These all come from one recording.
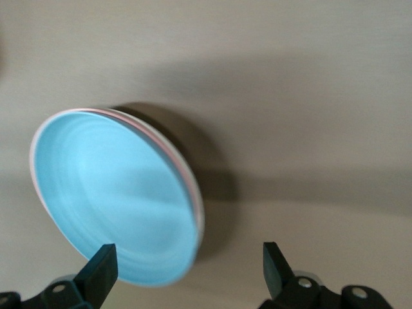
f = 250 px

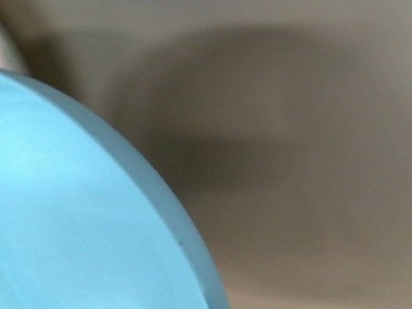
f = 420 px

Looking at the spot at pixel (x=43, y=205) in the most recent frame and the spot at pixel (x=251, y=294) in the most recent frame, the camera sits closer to the spot at pixel (x=43, y=205) in the most recent frame.
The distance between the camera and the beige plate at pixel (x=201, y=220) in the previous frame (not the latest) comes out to 0.231 m.
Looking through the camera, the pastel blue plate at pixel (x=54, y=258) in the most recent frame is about 0.217 m away.
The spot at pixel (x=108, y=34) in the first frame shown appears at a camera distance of 0.237 m.
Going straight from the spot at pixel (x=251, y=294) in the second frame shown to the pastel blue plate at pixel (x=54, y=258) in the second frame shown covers 0.171 m.
